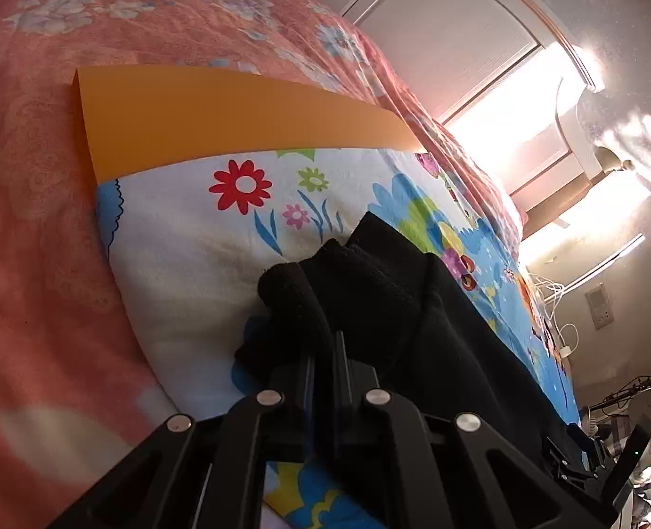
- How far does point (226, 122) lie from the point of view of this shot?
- 181 mm
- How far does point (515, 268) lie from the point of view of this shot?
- 518 mm
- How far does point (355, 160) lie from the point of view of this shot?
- 268 mm
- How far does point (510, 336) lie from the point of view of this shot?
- 311 mm
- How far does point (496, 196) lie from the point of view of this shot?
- 619 mm
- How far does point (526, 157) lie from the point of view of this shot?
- 703 mm
